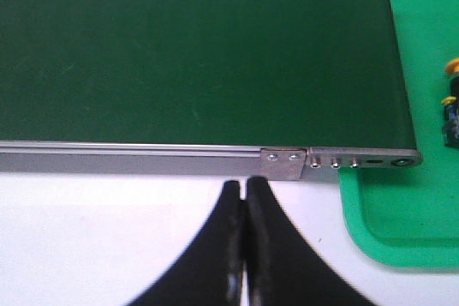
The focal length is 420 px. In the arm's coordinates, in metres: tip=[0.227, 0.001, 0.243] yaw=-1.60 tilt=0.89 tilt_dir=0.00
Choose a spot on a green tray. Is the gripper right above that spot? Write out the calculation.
Green tray: at (448, 213)
Where the gripper would land: (269, 298)
Error right in the picture ≈ 0.146 m
Error up in the picture ≈ 0.060 m
Picture right, in the arm's axes = (cos(yaw), sin(yaw)) = (cos(-1.60), sin(-1.60)) = (-0.029, -1.000)
Picture up, in the arm's axes = (-sin(yaw), cos(yaw)) = (1.000, -0.029)
Move = error right * picture right + error up * picture up = 0.146 * (-0.029, -1.000) + 0.060 * (1.000, -0.029) = (0.056, -0.148) m
New position = tip + move = (0.227, 0.001) + (0.056, -0.148) = (0.283, -0.147) m
Length of the move = sqrt(0.056^2 + (-0.148)^2) = 0.158 m
Lined up (within 0.02 m)? 0.158 >= 0.02, so no
